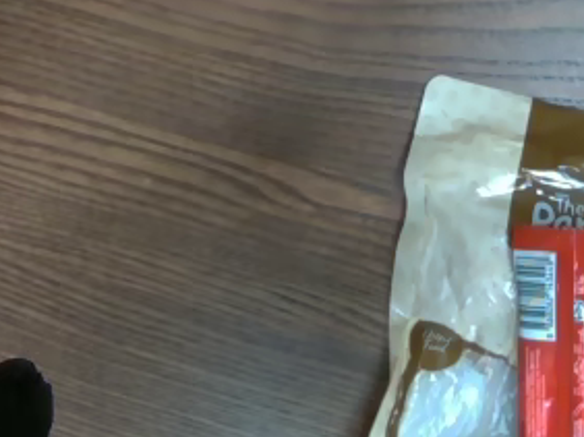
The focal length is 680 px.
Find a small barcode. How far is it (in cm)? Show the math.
Location: (537, 264)
Edge pixels: (535, 251), (535, 338)
Span in the image = 338 - 251 = 87 px
Real span ≈ 3.2 cm
Depth = focal length × real span / span in the image = 680 × 3.2 / 87 = 25.0 cm
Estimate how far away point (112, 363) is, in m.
0.298
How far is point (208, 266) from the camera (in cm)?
29.2
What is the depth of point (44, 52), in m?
0.290
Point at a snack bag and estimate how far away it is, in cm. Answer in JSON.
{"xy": [518, 162], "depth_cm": 26.5}
